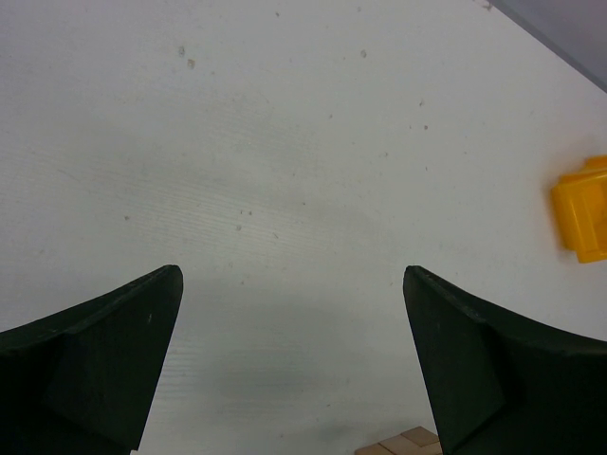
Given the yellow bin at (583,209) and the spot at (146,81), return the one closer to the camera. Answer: The spot at (146,81)
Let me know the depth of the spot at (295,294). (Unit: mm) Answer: About 331 mm
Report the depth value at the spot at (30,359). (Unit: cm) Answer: About 7 cm
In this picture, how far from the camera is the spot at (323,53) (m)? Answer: About 0.36 m
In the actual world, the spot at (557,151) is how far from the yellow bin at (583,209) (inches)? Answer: About 4 in
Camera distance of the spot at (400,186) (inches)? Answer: About 16 in
